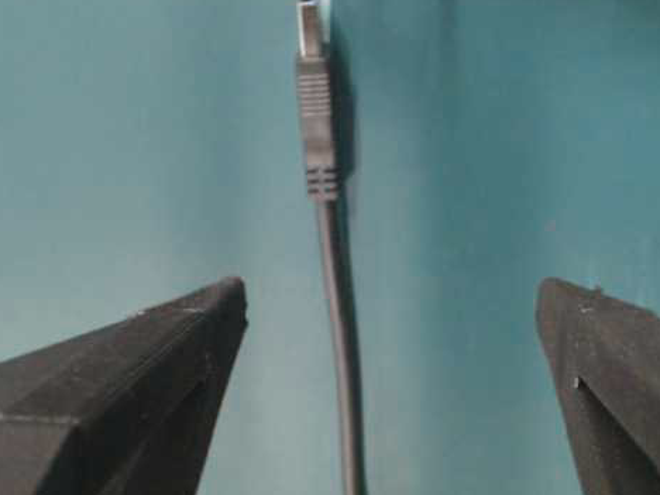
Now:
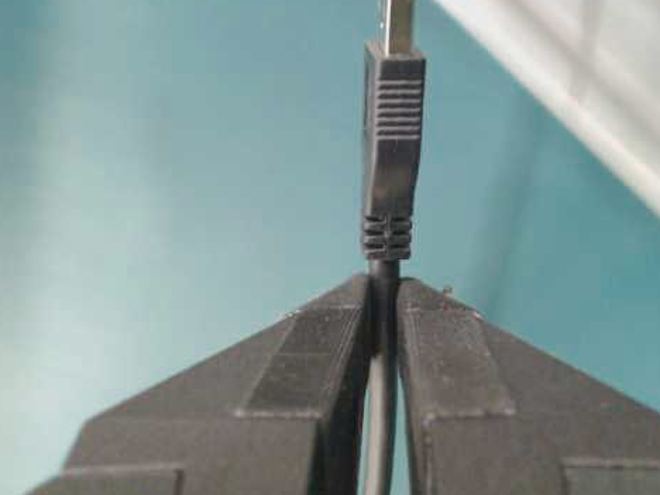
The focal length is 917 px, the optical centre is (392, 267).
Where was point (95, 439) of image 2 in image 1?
on the gripper
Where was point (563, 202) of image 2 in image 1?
out of view
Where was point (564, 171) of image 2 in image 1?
out of view
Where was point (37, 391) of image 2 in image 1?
out of view
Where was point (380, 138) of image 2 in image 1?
moved
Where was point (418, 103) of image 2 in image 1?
moved
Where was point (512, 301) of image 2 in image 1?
out of view
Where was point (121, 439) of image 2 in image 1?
on the gripper
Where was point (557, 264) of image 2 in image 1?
out of view
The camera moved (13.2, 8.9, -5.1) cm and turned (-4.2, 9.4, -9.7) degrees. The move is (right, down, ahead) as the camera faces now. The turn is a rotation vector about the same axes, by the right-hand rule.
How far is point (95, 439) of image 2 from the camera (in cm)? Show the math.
Same point in image 1: it moves with the camera, so can't triangulate
Estimated depth ≈ 8.0 cm
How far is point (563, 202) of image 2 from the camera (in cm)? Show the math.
Same point in image 1: out of view, so can't triangulate
Estimated depth ≈ 34.0 cm
